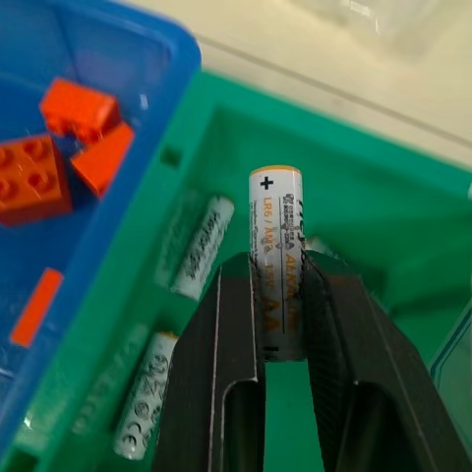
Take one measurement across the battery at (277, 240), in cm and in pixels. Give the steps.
Real size: about 4.6 cm
Edge pixels: (276, 166), (279, 361)
Size in the image = sqrt((279 - 276)^2 + (361 - 166)^2) = 195 px
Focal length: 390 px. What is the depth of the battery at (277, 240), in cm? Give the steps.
Depth = focal length * real size / size in the image = 390 * 4.6 / 195 = 9.2 cm
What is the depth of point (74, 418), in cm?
9.7
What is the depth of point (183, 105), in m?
0.119
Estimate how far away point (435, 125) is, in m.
0.236
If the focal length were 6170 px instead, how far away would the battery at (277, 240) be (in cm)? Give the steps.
Depth = focal length * real size / size in the image = 6170 * 4.6 / 195 = 145.5 cm
